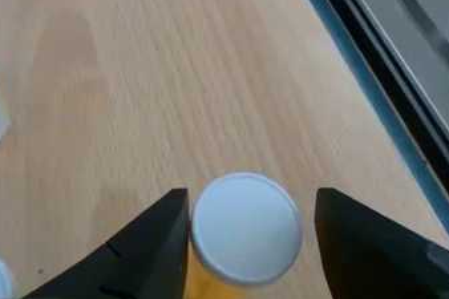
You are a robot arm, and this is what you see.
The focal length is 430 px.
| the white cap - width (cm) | 2.6 |
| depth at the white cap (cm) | 9.7 |
